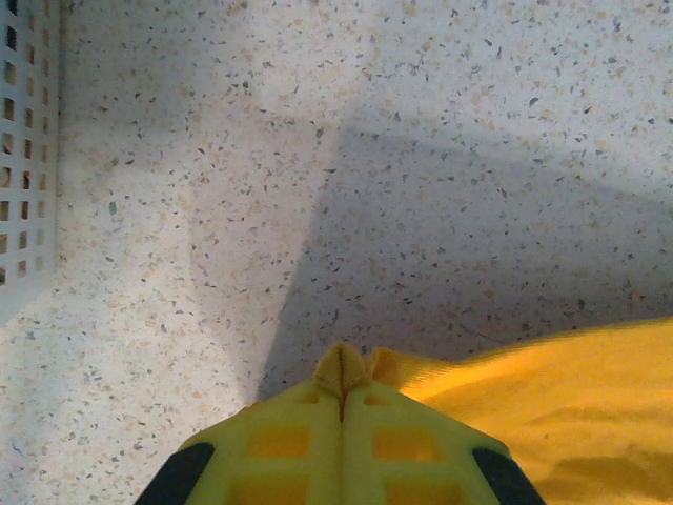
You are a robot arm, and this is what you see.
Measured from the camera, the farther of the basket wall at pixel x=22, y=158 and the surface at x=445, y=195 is the surface at x=445, y=195.
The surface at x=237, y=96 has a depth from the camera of 0.173 meters.
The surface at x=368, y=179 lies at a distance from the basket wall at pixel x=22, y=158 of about 0.126 meters.
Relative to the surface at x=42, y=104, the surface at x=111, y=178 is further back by 0.024 meters.
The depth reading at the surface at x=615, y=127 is 0.174 meters.
